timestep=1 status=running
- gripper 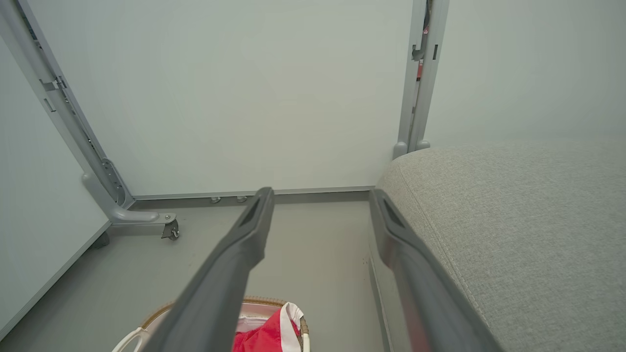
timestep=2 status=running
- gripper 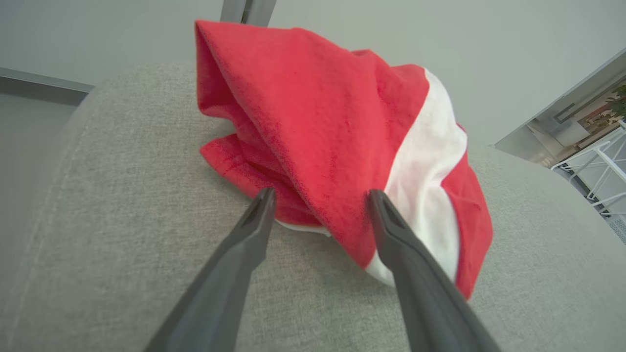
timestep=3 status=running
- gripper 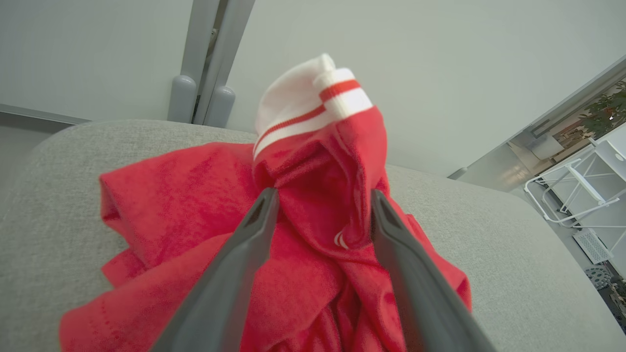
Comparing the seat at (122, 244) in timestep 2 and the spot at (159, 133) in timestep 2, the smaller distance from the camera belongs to the seat at (122, 244) in timestep 2.
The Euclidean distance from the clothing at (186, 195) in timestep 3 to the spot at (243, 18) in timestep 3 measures 381 millimeters.
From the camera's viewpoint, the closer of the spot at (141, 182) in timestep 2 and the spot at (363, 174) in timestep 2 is the spot at (363, 174) in timestep 2.
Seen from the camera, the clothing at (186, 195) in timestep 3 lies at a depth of 113 millimeters.
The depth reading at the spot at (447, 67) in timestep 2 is 583 millimeters.
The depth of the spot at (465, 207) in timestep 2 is 109 millimeters.
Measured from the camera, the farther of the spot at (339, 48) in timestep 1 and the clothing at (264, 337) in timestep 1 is the spot at (339, 48) in timestep 1.
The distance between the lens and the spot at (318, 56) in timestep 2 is 111 millimeters.
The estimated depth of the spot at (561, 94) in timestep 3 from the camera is 709 millimeters.
